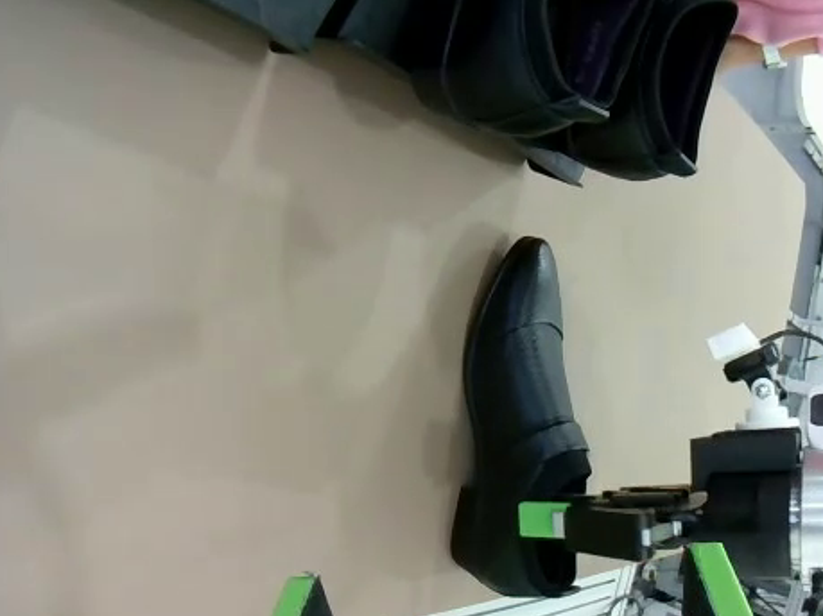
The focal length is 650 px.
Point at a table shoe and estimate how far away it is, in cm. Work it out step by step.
Position in the image: (520, 410)
Edges: (514, 594), (539, 239)
Span in the image = sqrt((539 - 514)**2 + (594 - 239)**2) = 356 px
True span ~ 27.1 cm
Distance from the camera = focal length * true span / span in the image = 650 * 27.1 / 356 = 49.5 cm
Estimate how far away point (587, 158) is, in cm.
38.5
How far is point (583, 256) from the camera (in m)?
0.567
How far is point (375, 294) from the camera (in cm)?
41.4
